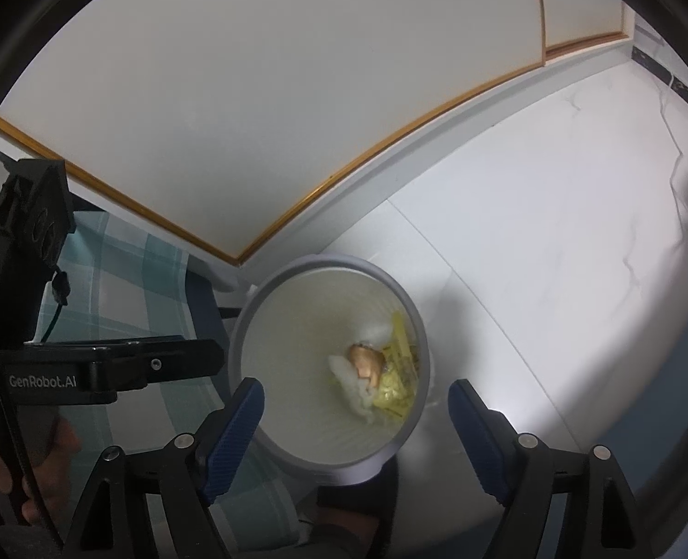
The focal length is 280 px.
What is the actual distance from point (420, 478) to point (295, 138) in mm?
531

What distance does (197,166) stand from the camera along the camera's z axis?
306 mm

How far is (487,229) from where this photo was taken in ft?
1.451

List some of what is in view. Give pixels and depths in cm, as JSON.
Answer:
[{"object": "dark slipper", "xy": [350, 498], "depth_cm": 30.8}]

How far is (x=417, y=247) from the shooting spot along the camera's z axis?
48.7 centimetres

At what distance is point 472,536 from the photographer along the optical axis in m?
0.261

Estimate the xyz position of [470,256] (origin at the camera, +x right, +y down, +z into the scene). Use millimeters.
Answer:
(211, -43, 441)

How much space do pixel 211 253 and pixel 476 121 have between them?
0.559m

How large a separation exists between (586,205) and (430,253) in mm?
332

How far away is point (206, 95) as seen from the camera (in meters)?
0.243

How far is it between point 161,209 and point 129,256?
0.087m

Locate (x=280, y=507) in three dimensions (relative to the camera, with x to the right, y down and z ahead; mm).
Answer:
(-71, 233, 219)

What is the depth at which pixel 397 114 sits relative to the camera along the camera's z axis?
1.282 feet

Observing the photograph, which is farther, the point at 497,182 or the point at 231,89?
the point at 497,182

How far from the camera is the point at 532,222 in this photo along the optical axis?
410 millimetres

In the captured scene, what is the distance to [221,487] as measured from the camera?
0.061m

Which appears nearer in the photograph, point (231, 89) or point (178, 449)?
point (178, 449)

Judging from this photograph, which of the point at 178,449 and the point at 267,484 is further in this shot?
the point at 267,484
